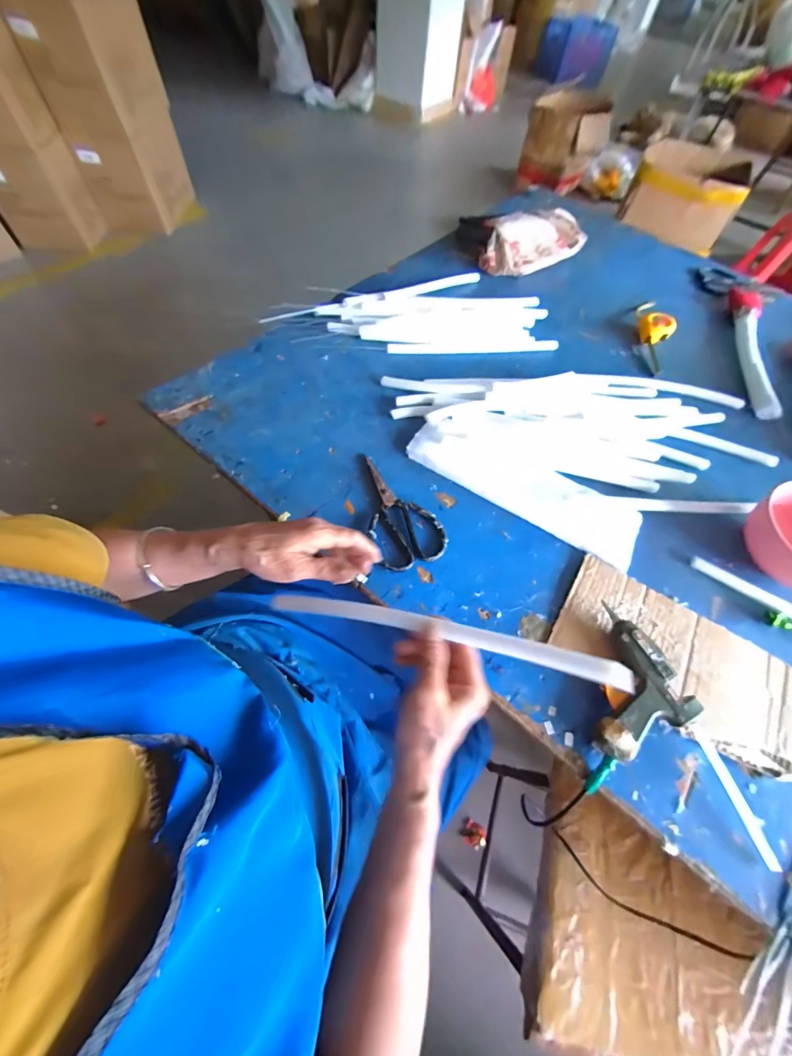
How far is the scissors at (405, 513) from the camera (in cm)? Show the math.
Edges: (362, 454), (411, 563)
True size across the view ≈ 16.2 cm
Apparent size = sqrt((411 - 362)^2 + (563 - 454)^2) = 120 px
Focal length ≈ 370 px
Distance = focal length * true size / apparent size = 370 * 16.2 / 120 = 50.0 cm
